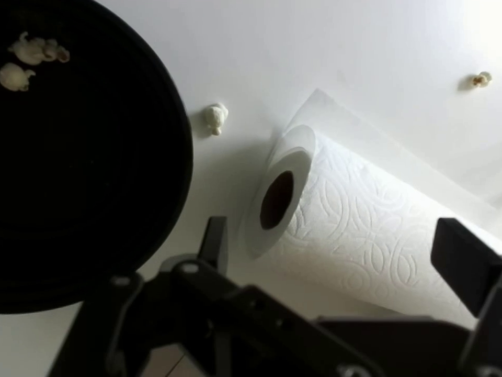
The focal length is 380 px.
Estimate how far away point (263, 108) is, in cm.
30.8
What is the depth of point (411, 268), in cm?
29.0
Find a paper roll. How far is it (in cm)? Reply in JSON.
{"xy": [338, 225], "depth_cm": 26.3}
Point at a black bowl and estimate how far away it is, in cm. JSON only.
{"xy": [66, 163], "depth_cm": 25.7}
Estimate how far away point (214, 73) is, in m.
0.286
